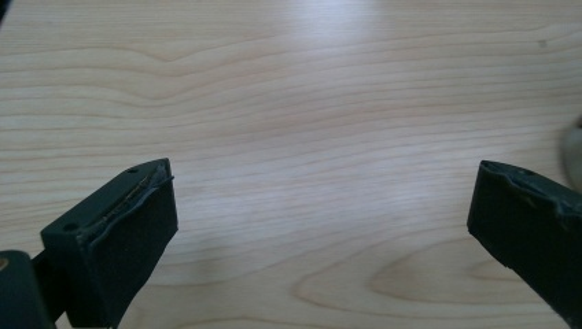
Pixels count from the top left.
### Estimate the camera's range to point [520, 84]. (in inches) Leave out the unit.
6.1

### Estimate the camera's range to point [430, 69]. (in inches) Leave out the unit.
6.2

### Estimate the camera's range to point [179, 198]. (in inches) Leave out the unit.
4.9

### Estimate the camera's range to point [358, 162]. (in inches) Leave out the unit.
5.2

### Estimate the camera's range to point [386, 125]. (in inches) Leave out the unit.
5.6

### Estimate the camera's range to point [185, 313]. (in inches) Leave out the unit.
4.1

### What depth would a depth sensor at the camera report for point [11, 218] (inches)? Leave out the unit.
4.6

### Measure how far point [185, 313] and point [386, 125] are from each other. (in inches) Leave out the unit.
4.5

